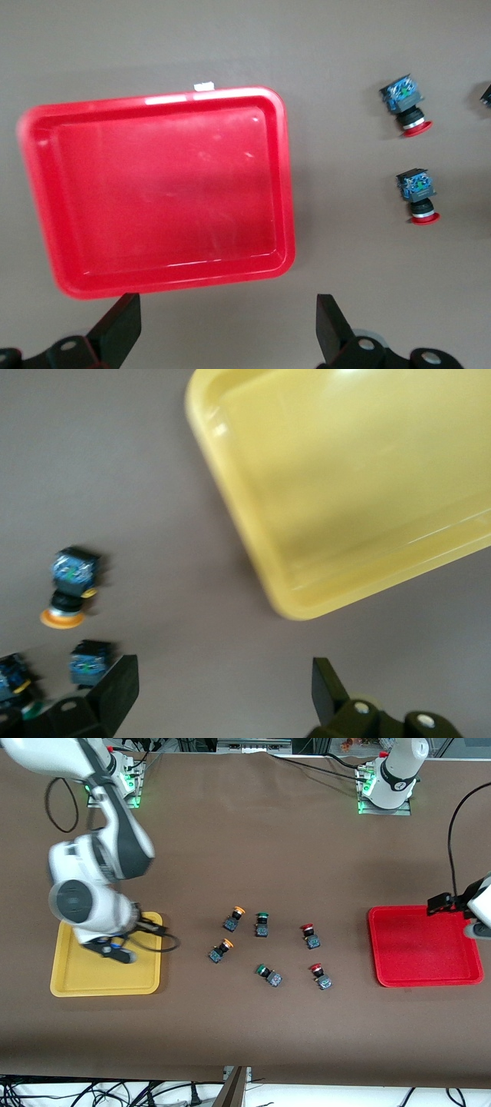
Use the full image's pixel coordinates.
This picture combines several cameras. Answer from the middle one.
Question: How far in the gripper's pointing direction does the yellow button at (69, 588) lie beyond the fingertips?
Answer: The yellow button at (69, 588): 0.14 m.

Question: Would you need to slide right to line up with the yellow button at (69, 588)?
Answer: no

